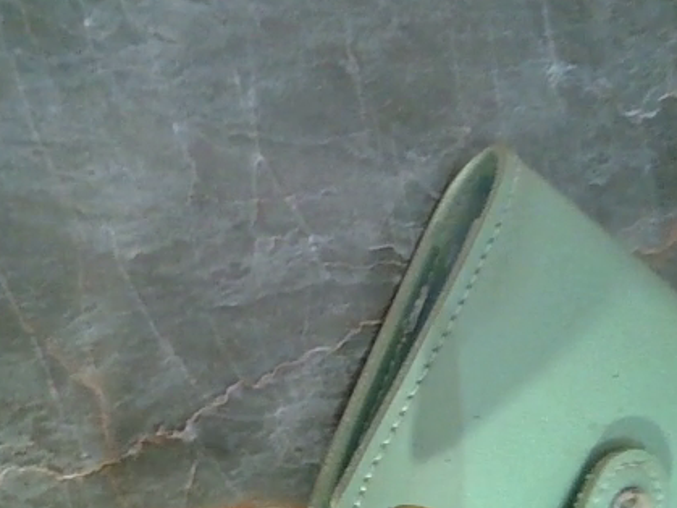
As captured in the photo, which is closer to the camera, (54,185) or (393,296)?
(54,185)

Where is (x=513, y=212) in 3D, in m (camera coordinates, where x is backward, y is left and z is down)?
(-0.117, -0.031, -0.007)

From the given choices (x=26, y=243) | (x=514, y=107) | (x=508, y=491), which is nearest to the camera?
(x=26, y=243)

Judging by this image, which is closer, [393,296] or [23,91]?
[23,91]

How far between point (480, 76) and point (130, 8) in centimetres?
7.0

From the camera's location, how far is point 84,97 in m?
0.097

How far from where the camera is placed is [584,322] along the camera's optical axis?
125mm

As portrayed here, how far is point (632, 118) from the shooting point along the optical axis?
15.6 centimetres

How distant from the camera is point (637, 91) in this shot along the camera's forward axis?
0.517 ft

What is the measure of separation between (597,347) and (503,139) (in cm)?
4.6

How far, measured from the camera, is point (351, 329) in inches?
4.57

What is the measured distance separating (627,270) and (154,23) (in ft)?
0.327

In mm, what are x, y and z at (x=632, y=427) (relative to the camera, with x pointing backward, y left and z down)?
(-125, -57, 34)

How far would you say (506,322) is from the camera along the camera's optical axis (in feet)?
0.380

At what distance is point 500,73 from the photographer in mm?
138

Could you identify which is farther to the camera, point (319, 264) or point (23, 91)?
point (319, 264)

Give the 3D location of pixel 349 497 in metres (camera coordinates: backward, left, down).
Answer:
(-0.102, -0.002, 0.040)

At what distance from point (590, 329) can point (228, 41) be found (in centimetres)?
8.5

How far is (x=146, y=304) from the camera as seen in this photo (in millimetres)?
99

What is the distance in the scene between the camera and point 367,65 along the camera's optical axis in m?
0.123

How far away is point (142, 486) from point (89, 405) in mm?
16

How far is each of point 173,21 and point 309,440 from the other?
0.244 ft

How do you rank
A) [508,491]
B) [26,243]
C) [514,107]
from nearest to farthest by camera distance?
1. [26,243]
2. [508,491]
3. [514,107]
